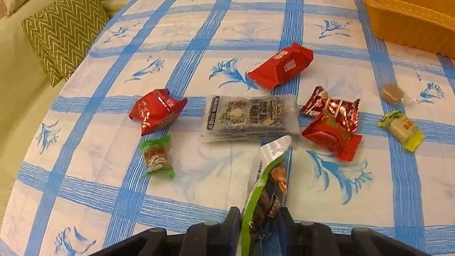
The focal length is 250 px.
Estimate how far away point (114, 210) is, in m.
0.19
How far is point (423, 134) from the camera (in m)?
0.21
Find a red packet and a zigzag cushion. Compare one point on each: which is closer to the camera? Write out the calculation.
Red packet: at (293, 59), depth ≈ 23.9 cm
Zigzag cushion: at (63, 31), depth ≈ 72.5 cm
Depths: 23.9 < 72.5
Answer: red packet
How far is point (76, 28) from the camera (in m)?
0.77
